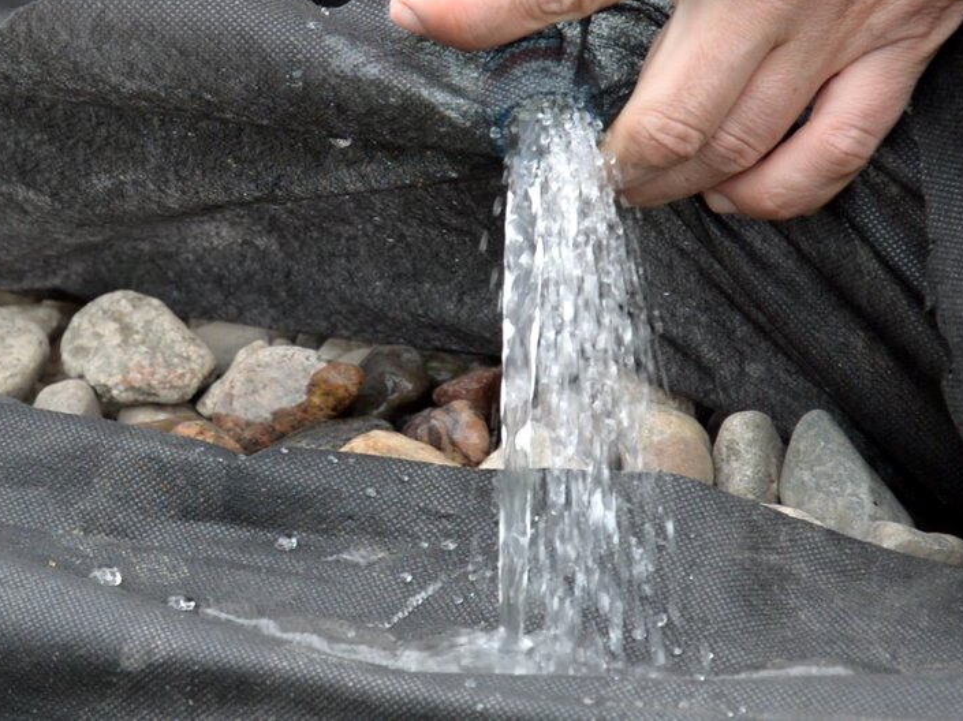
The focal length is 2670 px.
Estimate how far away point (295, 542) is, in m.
0.607
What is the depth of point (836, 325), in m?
0.644
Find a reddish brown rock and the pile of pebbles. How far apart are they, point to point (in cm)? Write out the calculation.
Reddish brown rock: at (299, 415), depth ≈ 68.9 cm
Pile of pebbles: at (265, 381), depth ≈ 69.6 cm
Offset across the image ≈ 1.2 cm
Depth offset = 69.6 - 68.9 = 0.7 cm
Total distance = √(offset across the image² + depth offset²) = √(1.2² + 0.7²) = 1.4 cm
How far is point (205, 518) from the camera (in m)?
0.611
